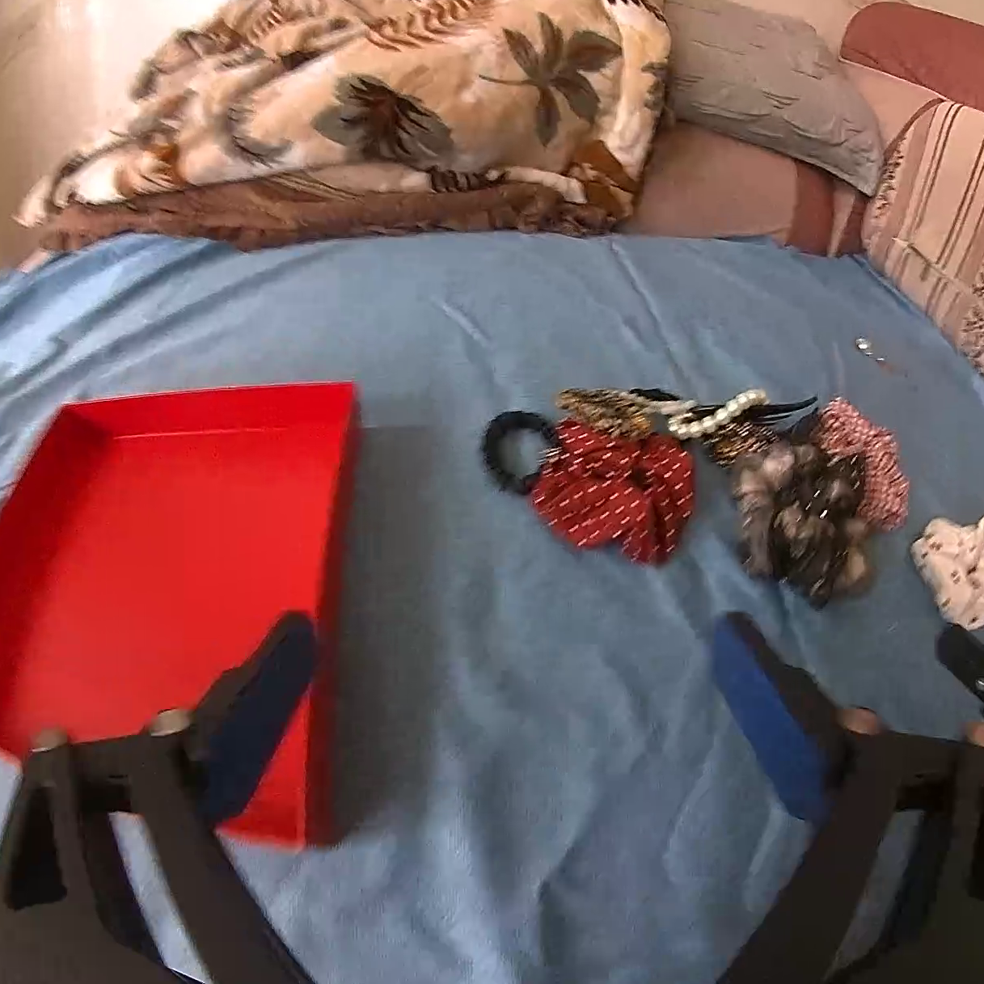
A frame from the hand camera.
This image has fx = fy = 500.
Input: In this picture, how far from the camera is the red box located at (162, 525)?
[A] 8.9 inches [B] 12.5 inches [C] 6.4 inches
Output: [A] 8.9 inches
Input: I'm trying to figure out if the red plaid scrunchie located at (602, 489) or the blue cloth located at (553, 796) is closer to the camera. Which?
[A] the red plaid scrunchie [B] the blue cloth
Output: [B] the blue cloth
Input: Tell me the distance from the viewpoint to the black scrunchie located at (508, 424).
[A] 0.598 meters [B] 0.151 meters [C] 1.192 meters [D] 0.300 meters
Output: [D] 0.300 meters
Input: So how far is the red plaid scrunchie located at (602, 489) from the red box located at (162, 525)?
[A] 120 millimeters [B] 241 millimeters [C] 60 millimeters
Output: [B] 241 millimeters
